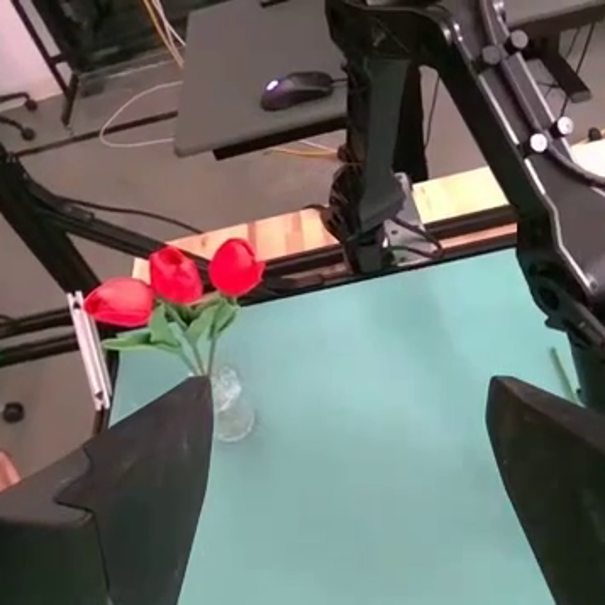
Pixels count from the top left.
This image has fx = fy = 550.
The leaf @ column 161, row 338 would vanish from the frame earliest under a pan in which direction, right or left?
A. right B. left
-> A.
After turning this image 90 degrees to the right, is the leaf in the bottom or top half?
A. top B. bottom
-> A.
